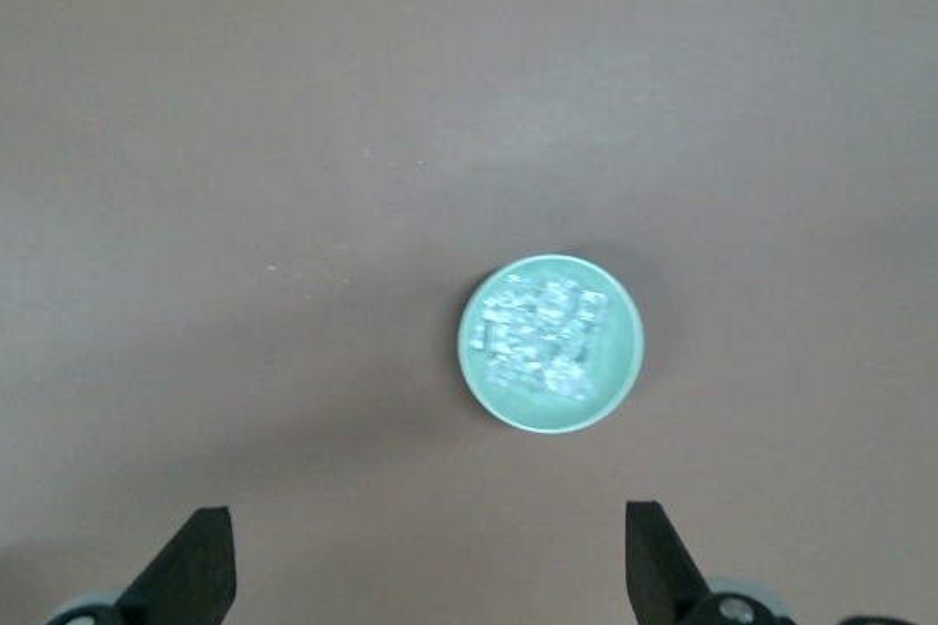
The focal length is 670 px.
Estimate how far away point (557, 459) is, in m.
0.56
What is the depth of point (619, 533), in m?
0.56
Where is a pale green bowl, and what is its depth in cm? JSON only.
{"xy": [614, 364], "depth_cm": 51.7}
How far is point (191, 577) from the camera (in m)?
0.12
